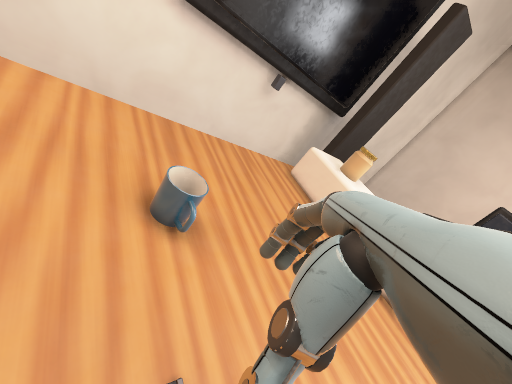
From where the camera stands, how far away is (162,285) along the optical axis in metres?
0.400

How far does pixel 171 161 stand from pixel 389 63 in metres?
1.802

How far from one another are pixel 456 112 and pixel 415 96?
66.0 centimetres

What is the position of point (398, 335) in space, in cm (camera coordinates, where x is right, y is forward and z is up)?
(40.4, 71.3, -40.7)

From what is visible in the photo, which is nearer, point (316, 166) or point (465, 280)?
point (465, 280)

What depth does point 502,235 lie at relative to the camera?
2.41 inches

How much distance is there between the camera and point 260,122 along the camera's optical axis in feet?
5.742

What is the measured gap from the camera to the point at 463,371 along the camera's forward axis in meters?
0.050

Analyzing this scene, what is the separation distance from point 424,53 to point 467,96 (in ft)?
5.126

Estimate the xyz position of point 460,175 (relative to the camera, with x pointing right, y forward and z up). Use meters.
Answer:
(2.003, 2.463, 0.162)

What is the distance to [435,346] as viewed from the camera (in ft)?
0.183

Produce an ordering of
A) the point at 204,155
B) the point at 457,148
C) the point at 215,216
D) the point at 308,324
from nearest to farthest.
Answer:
the point at 308,324
the point at 215,216
the point at 204,155
the point at 457,148

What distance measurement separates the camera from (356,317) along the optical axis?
9.9 cm

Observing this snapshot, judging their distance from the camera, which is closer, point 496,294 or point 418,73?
point 496,294

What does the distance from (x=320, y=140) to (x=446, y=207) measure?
4.939ft

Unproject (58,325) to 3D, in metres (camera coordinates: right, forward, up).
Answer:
(-0.227, 0.289, -0.153)

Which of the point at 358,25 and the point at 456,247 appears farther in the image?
the point at 358,25

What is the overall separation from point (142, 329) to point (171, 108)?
1299 mm

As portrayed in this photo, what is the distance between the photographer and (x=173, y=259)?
1.472 feet

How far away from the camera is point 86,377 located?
0.271 m

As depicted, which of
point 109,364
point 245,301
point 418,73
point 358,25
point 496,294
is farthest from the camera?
point 418,73

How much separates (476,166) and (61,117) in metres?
3.119

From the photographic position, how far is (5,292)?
283 mm
